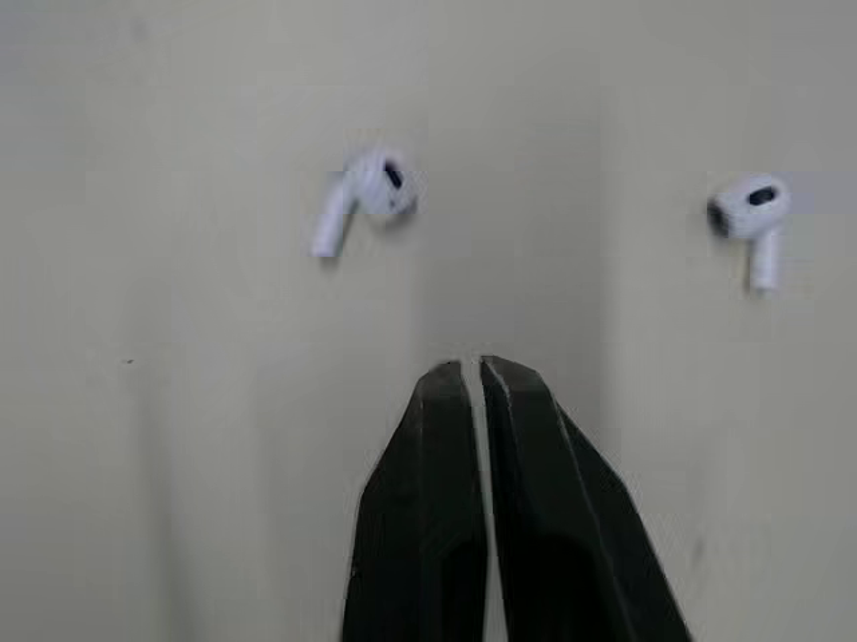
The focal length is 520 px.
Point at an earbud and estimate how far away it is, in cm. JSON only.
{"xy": [747, 213], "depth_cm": 12.6}
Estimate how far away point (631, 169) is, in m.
0.12
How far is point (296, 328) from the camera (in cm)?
12.6
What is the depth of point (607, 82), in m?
0.12
